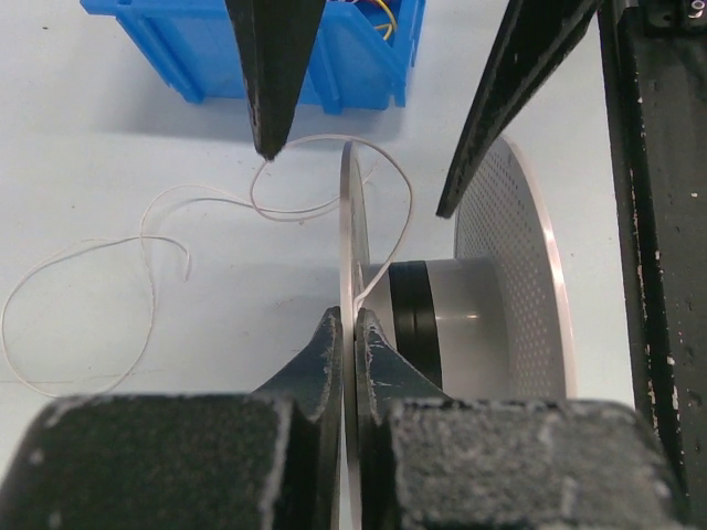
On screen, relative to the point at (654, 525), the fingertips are higher.
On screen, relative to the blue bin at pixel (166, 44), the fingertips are lower.
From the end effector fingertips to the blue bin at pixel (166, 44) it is 31 centimeters.
